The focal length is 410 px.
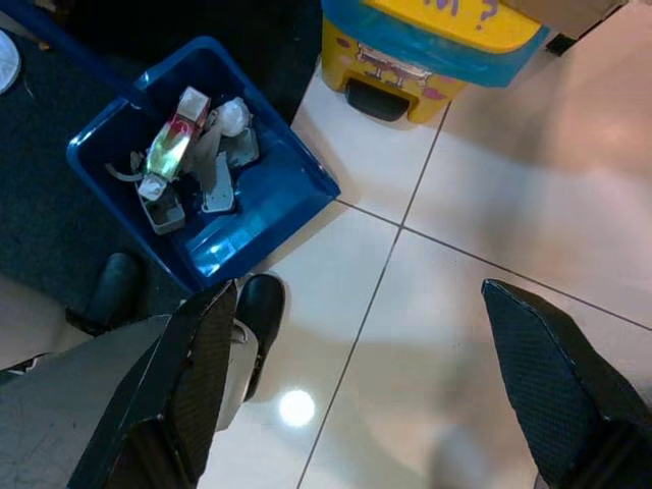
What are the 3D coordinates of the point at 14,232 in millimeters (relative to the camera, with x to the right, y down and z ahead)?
(-480, -10, 629)

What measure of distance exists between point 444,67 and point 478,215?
304 millimetres

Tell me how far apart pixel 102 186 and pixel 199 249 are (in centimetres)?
16.5

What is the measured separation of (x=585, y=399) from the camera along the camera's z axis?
7.0 centimetres

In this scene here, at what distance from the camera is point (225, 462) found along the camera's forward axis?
2.125ft

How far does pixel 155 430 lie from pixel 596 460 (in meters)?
0.075

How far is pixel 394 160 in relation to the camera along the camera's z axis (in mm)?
678

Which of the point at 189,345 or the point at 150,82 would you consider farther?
the point at 150,82

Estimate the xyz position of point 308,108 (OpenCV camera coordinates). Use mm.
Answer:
(-27, -214, 667)

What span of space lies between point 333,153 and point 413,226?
7.03 inches

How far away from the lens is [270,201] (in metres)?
0.654

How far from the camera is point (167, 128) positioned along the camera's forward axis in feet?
1.830

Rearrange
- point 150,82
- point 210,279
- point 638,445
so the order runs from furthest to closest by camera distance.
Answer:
point 210,279
point 150,82
point 638,445

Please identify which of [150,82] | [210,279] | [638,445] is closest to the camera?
[638,445]

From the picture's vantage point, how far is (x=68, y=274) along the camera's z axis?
2.084 feet

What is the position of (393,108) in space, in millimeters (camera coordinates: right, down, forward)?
(107, -203, 632)

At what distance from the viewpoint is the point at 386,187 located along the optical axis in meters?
0.676

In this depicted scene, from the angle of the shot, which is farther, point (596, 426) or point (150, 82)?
point (150, 82)

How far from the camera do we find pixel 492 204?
0.689 m

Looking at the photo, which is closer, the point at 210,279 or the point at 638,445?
the point at 638,445

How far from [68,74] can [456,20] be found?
58.7 centimetres

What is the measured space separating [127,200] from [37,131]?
195 mm

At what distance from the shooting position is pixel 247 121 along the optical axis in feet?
2.001
